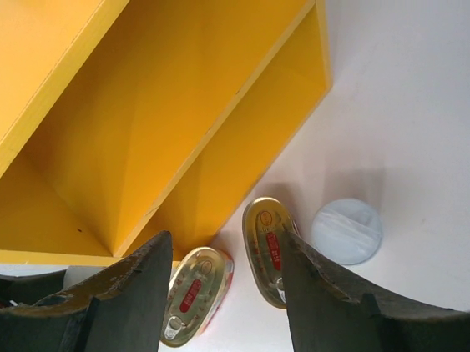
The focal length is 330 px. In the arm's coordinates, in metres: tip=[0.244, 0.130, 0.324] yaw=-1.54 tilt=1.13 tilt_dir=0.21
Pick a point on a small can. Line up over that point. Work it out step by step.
Small can: at (199, 285)
Where the gripper would land: (306, 258)
Error right in the picture ≈ -0.143 m
Error up in the picture ≈ -0.037 m
Picture right, in the arm's axes = (cos(yaw), sin(yaw)) = (cos(-1.54), sin(-1.54)) = (0.031, -1.000)
Picture up, in the arm's axes = (-sin(yaw), cos(yaw)) = (1.000, 0.031)
Move = error right × picture right + error up × picture up = -0.143 × (0.031, -1.000) + (-0.037) × (1.000, 0.031) = (-0.041, 0.142) m
Target = tip + move = (0.244, 0.130) + (-0.041, 0.142) = (0.203, 0.272) m
Length of the move = √((-0.041)² + 0.142²) = 0.148 m
Lined up before the move (within 0.02 m)? 0.148 ≥ 0.02, so no
